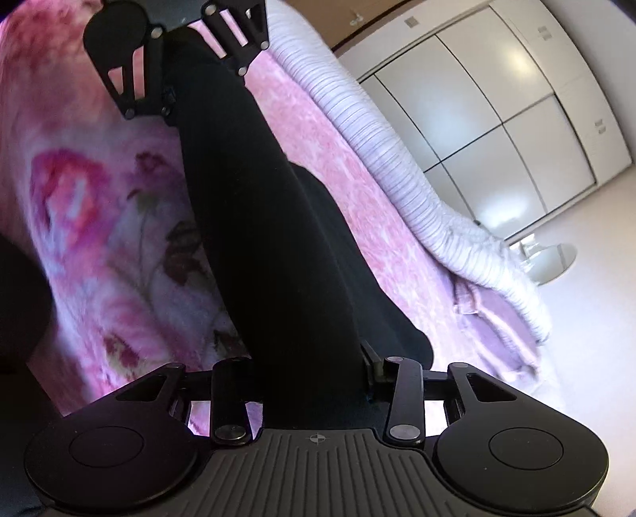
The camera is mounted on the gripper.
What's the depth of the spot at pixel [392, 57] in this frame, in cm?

Approximately 160.7 centimeters.

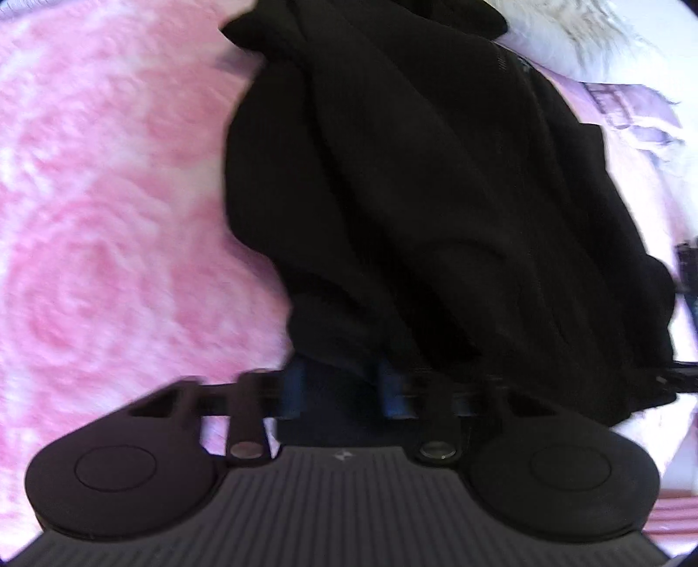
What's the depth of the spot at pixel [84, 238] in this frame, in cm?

Approximately 13.0 centimeters.

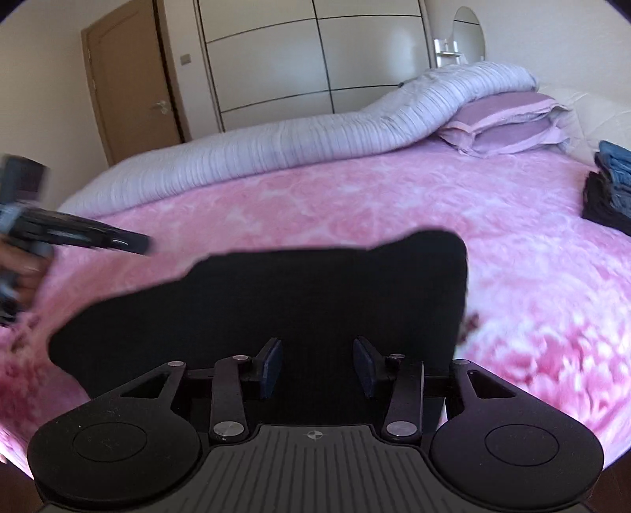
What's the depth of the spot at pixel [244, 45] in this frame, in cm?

Approximately 152.1 centimeters.

